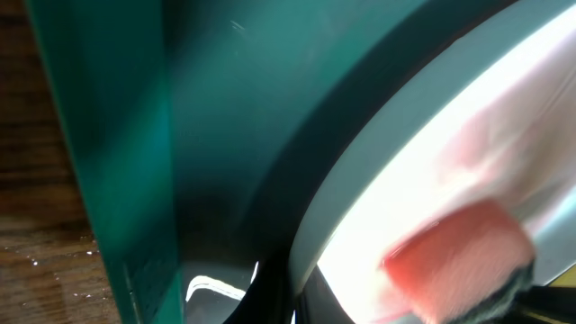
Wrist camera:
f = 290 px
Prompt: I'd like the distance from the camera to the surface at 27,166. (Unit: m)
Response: 0.05 m.

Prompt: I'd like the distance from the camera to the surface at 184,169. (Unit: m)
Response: 0.07 m.

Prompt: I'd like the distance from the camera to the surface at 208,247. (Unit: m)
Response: 0.08 m.

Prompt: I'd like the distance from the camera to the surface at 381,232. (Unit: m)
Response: 0.11 m.

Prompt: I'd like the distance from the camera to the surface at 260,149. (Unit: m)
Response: 0.07 m.

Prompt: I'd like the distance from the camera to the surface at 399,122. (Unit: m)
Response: 0.08 m.

